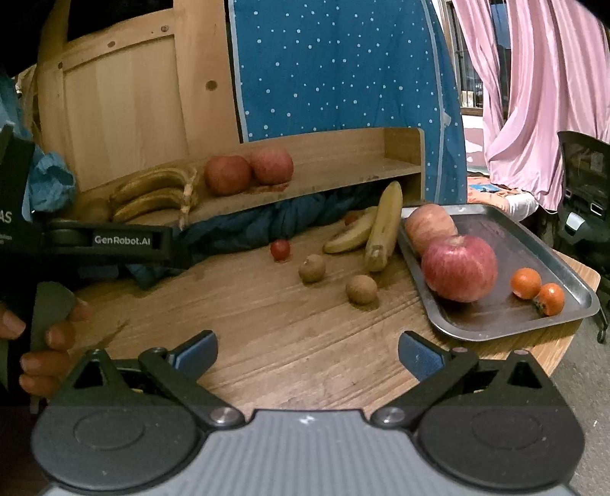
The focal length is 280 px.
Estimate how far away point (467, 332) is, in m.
0.18
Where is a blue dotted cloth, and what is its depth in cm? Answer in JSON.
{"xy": [316, 64], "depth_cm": 42.4}
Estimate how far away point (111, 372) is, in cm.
6.3
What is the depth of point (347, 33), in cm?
40.7
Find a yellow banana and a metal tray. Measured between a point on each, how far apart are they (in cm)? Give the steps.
Yellow banana: pixel (384, 233), depth ≈ 30.6 cm
Metal tray: pixel (498, 316), depth ≈ 20.9 cm
Difference in the image plane ≈ 11.9 cm
Depth difference = 30.6 − 20.9 = 9.7 cm
Distance = √(difference in the image plane² + depth difference²) = √(11.9² + 9.7²) = 15.4 cm
